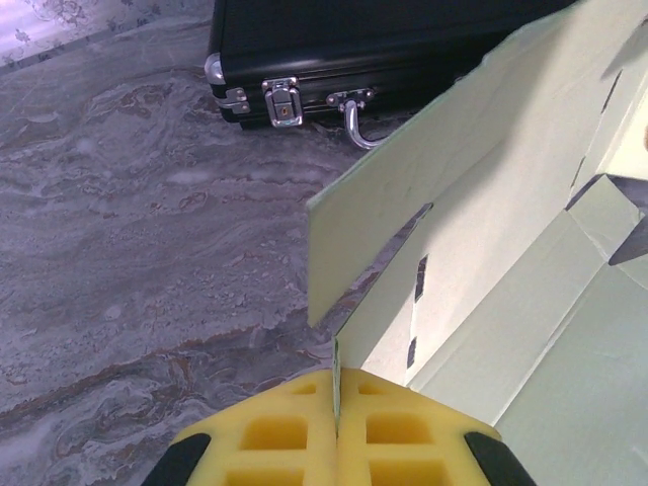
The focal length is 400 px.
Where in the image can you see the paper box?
[506,232]

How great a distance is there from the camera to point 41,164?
33.4 cm

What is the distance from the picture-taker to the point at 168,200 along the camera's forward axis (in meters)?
0.297

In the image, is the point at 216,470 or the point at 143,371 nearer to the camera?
the point at 216,470

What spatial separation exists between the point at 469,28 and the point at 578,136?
125 mm

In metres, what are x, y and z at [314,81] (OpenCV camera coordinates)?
(-0.010, -0.116, 0.283)

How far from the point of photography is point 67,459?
208mm

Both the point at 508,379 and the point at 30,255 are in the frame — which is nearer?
the point at 508,379

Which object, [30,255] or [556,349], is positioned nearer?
[556,349]

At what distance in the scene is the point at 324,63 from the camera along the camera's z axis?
27.4 centimetres

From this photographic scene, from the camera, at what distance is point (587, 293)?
22.0 centimetres

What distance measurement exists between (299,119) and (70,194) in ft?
0.624

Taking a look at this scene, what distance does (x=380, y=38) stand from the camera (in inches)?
10.75

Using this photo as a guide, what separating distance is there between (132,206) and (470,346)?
25.4 centimetres

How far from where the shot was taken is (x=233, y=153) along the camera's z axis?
31.7cm

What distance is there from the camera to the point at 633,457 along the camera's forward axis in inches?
7.02

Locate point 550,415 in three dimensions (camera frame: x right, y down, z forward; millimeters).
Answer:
(107, 83, 189)

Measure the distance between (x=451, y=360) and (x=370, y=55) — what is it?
0.206 m
